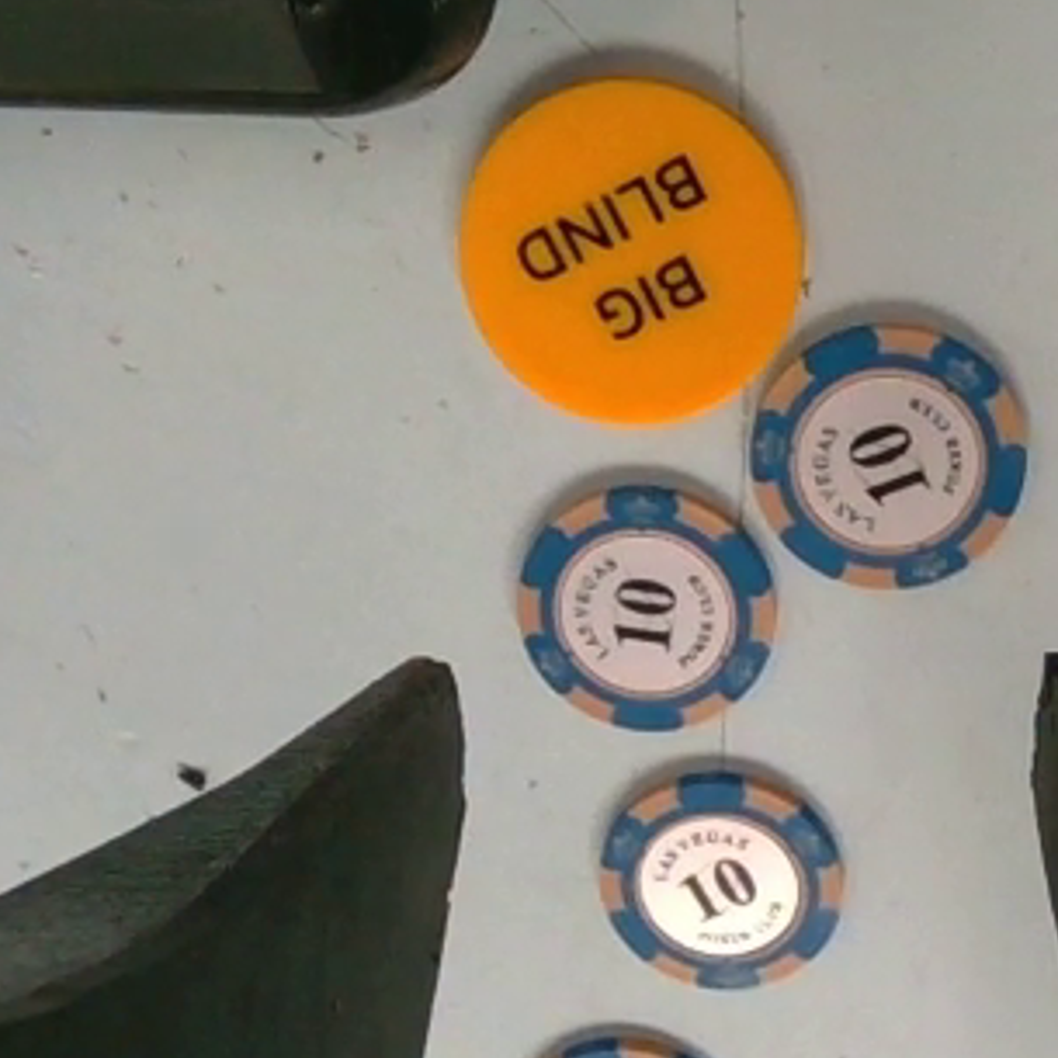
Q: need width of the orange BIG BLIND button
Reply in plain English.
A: Around 1.9 inches across.
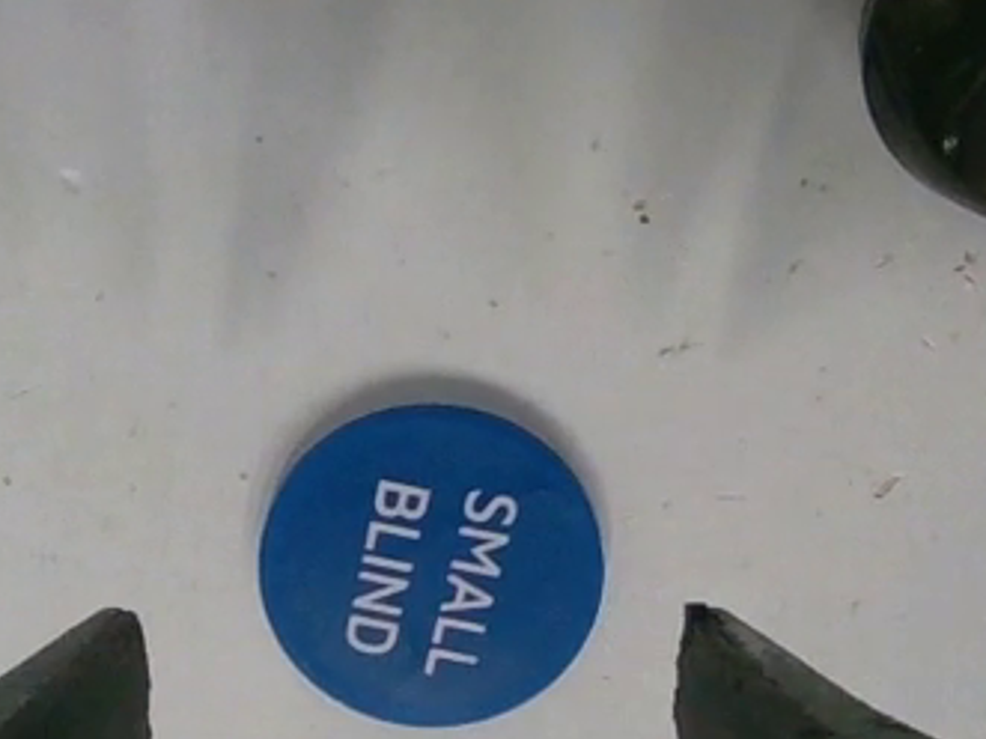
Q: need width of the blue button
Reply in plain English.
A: Around 1.9 inches across.
